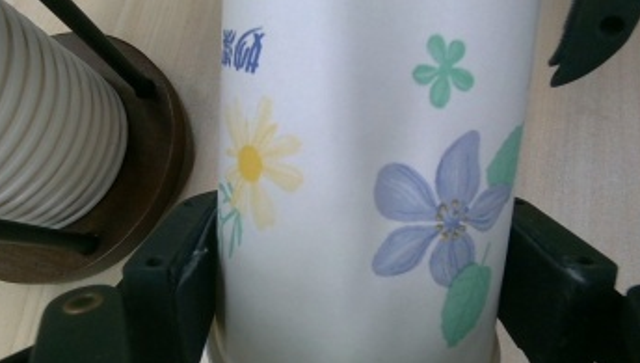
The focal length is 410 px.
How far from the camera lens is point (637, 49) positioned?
16.1 cm

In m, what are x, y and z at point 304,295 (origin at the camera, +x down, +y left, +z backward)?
(0.016, 0.002, -0.055)

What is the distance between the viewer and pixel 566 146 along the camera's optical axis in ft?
0.498

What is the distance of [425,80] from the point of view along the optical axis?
4.9 centimetres

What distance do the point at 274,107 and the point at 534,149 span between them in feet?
0.433

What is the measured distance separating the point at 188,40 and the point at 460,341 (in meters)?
0.171

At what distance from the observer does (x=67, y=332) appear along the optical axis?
0.179ft

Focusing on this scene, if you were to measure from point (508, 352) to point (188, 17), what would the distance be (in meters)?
0.189

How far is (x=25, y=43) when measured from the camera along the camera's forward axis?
0.113 metres

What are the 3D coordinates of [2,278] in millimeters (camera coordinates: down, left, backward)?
(37, 120, -148)

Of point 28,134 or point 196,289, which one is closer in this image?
point 196,289

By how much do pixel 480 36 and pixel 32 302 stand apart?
0.183 metres

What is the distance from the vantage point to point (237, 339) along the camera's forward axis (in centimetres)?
6.5

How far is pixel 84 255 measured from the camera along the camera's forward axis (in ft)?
0.483

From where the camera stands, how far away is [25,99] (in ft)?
0.367

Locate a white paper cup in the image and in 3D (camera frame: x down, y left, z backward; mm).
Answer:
(363, 192), at (1, -5, -51)

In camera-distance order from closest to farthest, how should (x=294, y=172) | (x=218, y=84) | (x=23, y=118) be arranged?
(x=294, y=172), (x=23, y=118), (x=218, y=84)

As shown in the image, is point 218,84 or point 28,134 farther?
point 218,84
